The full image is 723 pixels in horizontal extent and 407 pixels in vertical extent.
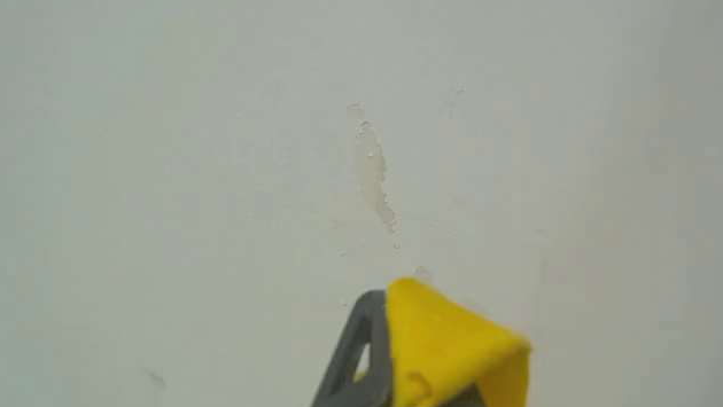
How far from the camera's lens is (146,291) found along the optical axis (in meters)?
0.320

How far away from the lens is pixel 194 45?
0.340 metres

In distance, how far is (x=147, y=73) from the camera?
0.330m

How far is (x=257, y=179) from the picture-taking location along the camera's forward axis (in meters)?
0.343

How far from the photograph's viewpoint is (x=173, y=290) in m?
0.324

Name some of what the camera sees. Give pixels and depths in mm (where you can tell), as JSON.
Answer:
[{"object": "pale wall", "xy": [144, 112], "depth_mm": 328}, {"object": "garment", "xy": [449, 347]}]

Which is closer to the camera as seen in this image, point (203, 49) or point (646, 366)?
point (203, 49)

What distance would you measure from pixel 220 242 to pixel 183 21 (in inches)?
5.07

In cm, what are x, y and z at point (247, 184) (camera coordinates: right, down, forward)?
(-6.6, -1.1, 34.1)

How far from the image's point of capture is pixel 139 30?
1.086 ft

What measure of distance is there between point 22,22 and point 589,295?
0.391 meters

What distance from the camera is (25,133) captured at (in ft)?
1.015

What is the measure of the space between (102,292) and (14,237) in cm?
5.0

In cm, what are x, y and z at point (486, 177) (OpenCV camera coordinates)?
(8.7, -1.8, 39.3)

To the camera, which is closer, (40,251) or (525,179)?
(40,251)

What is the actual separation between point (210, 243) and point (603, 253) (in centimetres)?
27.8

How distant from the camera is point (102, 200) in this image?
1.040 ft
